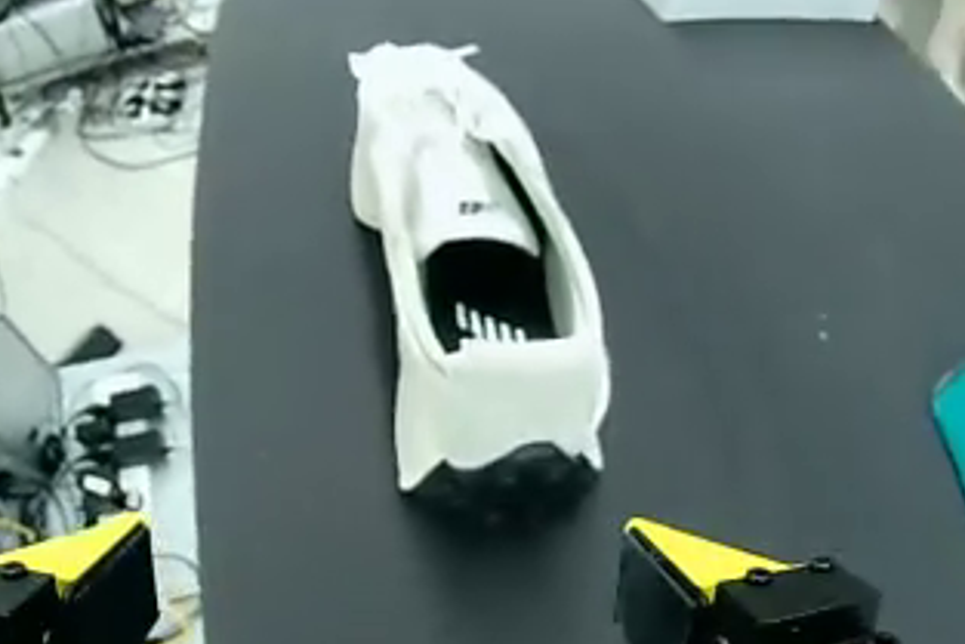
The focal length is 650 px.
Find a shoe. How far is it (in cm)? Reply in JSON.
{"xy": [504, 374], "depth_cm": 21.3}
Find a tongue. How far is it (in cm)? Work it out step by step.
Position in the image: (464, 204)
Edge pixels: (413, 200), (515, 198)
Span in the image = sqrt((515 - 413)**2 + (200 - 198)**2) = 102 px
Actual span ~ 4.6 cm
Distance = focal length * actual span / span in the image = 650 * 4.6 / 102 = 29.3 cm
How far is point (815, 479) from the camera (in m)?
0.273
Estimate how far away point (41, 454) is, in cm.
97.2
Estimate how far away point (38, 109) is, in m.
1.793
